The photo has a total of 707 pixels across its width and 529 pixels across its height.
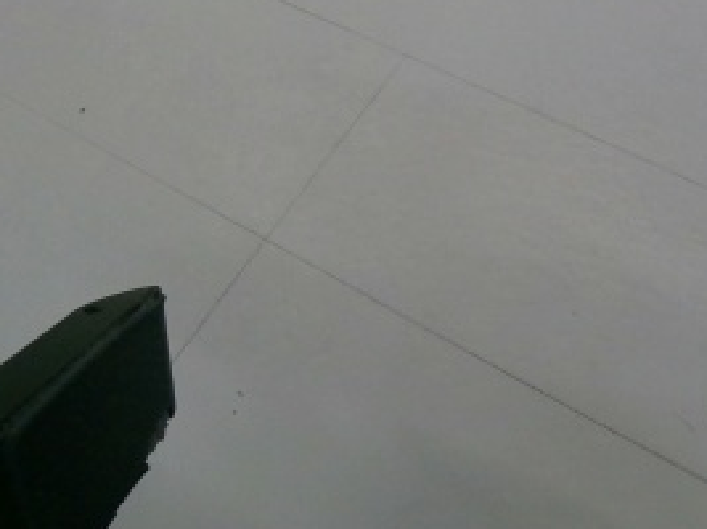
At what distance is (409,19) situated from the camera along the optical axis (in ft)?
0.758

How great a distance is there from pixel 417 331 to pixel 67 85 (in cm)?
16.3

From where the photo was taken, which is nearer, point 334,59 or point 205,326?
point 205,326

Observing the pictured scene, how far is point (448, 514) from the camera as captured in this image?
0.154m

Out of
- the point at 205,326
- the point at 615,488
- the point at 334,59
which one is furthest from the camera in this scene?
the point at 334,59

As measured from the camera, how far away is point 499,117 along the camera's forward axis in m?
0.209

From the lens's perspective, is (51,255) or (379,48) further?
(379,48)

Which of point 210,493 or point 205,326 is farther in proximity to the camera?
point 205,326

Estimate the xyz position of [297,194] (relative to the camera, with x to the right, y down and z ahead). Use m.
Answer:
(-0.019, -0.024, 0.200)

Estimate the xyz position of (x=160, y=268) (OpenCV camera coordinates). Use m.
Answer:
(-0.062, 0.001, 0.191)

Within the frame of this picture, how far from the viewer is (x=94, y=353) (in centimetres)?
7.2

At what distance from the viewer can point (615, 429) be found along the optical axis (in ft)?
0.525

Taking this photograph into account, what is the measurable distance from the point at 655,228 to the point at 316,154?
11.9 cm

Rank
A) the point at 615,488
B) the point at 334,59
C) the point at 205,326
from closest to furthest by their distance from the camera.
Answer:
the point at 615,488
the point at 205,326
the point at 334,59

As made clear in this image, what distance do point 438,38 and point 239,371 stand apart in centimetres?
14.8

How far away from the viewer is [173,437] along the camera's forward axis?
168 millimetres

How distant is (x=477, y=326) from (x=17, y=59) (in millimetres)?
204

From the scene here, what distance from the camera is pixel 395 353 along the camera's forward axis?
174 mm

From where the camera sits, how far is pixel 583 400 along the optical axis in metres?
0.164

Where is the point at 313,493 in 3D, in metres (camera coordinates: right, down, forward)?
(-0.011, 0.063, 0.159)

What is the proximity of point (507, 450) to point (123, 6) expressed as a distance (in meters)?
0.225

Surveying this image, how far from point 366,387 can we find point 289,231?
0.059 metres

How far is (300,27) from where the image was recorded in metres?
0.232
